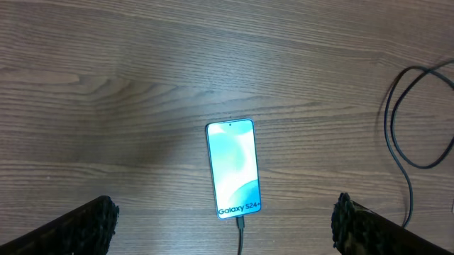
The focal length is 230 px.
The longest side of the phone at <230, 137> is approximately 157 millimetres.
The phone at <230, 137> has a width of 75 millimetres.
